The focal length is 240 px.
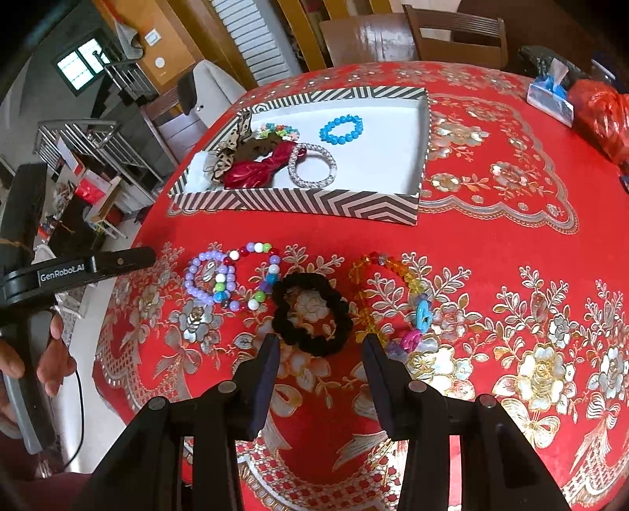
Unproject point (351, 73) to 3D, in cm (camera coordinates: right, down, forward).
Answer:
(7.8, -46.5, 39.7)

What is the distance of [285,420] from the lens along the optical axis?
15.5 cm

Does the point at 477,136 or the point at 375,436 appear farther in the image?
the point at 477,136

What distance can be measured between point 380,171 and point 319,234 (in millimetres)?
95

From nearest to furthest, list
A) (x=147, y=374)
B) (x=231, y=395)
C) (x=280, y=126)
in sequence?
(x=231, y=395) → (x=147, y=374) → (x=280, y=126)

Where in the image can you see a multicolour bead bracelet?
(271, 275)

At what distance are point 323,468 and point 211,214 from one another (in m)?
0.300

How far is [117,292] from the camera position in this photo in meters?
0.302

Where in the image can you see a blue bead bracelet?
(341,129)

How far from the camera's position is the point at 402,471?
0.116 m

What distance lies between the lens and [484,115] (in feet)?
0.751

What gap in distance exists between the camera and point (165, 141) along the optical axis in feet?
2.667

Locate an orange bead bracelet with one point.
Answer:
(362, 283)

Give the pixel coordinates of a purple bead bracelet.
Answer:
(196, 283)

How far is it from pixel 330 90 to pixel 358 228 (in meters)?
0.251

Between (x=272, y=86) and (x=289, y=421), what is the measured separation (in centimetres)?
71.4

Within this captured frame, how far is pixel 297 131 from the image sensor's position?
30.3 cm

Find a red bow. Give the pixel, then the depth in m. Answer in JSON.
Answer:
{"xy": [256, 173], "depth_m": 0.254}

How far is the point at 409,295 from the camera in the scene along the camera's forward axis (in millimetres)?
168

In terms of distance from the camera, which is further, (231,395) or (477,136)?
(477,136)

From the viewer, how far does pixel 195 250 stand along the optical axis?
26.5cm

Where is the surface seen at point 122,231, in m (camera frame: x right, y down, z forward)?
(-2.281, -0.561, 2.119)

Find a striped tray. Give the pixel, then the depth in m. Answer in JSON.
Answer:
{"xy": [298, 204], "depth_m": 0.217}
